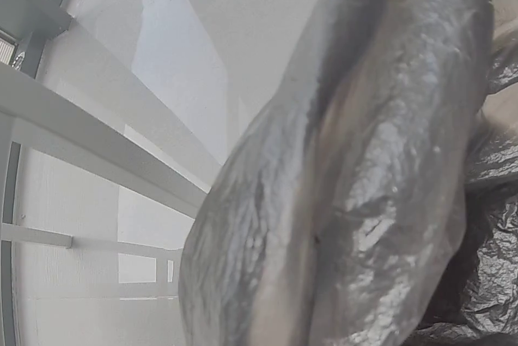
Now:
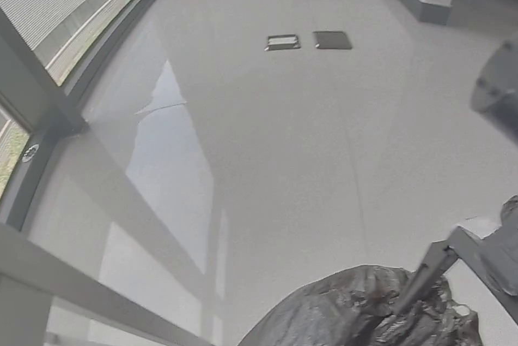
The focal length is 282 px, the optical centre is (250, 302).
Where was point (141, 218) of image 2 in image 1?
[145, 97]
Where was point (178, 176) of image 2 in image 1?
[182, 47]
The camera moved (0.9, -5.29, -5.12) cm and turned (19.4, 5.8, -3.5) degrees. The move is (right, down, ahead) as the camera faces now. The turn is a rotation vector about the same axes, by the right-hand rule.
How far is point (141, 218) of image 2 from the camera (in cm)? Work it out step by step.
Same point in image 1: (145, 97)
Lens distortion: too large to triangulate
Depth by eye: about 60.5 cm
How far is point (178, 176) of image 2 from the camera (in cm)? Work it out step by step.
Same point in image 1: (182, 47)
Lens distortion: too large to triangulate
Depth by eye: about 62.5 cm
